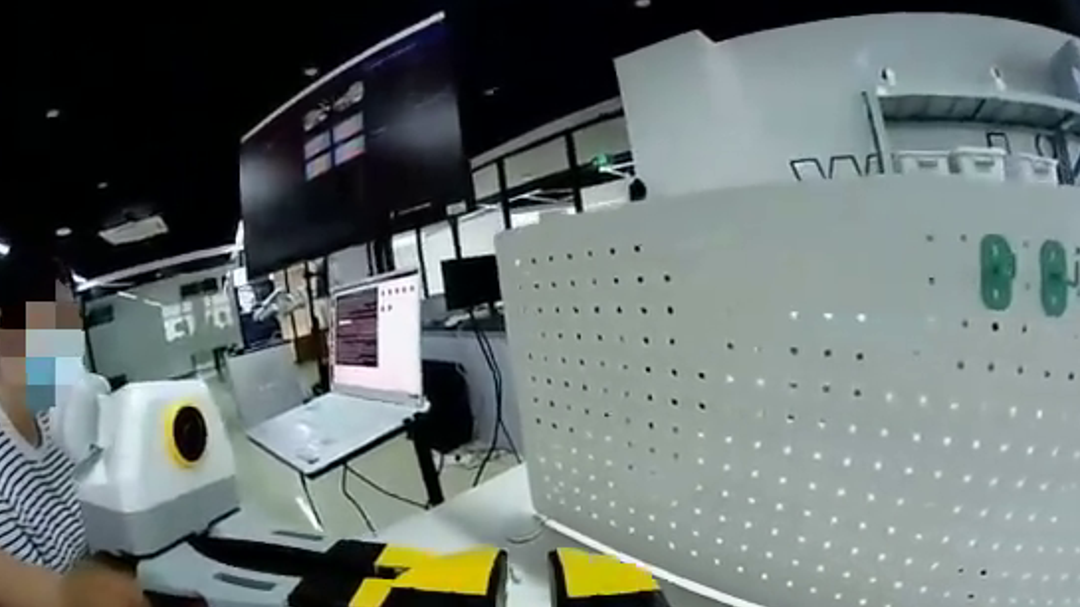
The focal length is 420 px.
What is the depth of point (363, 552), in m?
0.143
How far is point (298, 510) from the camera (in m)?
2.088
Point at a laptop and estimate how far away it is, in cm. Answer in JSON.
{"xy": [377, 316], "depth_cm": 78.4}
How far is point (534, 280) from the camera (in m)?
0.435
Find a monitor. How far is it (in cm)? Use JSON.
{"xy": [474, 286], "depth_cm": 279.3}
